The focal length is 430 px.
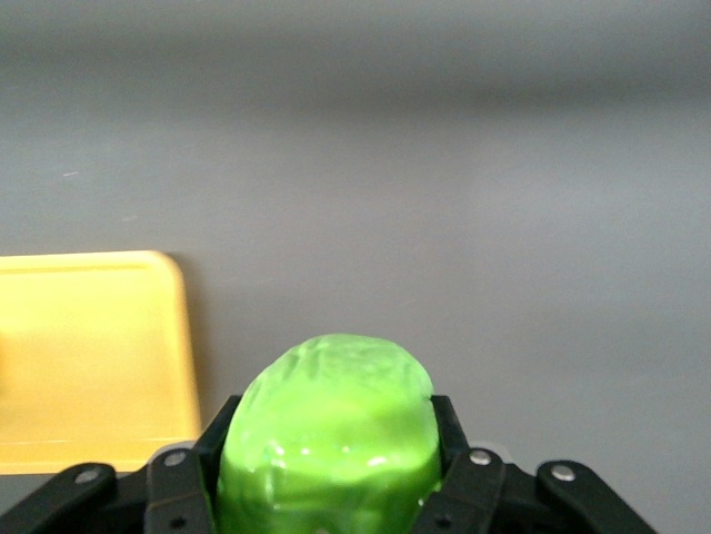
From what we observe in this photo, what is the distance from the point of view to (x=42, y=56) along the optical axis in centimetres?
46.1

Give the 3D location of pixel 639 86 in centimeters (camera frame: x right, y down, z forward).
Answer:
(29.7, -19.3, 45.0)

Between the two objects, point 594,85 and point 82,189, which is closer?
point 594,85

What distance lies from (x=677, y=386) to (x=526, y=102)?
0.377m

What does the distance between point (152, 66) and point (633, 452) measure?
0.715m

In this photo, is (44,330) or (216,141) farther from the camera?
(44,330)

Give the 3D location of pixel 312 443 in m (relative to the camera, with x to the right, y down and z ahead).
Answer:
(-0.012, 0.047, 0.116)

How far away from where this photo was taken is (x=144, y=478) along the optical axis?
109 mm

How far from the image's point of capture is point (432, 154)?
18.40 inches

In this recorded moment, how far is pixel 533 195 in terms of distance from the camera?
1.547ft

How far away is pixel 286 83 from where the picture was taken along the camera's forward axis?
0.460 meters

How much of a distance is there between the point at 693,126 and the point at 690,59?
0.222ft

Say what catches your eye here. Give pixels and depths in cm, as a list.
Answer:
- small bright green apple (328, 439): 11.7 cm

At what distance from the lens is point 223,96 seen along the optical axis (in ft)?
1.520

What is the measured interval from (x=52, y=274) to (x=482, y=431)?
544mm

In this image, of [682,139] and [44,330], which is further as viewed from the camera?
[44,330]

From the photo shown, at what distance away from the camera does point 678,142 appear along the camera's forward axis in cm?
45.8

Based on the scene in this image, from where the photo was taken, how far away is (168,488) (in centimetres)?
10.0
